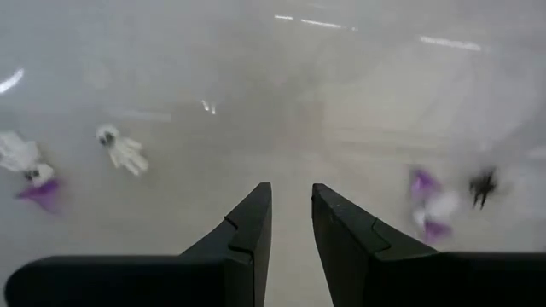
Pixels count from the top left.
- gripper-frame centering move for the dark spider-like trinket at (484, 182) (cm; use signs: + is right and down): 15.2, 3.9
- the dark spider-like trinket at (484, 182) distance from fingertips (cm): 18.3
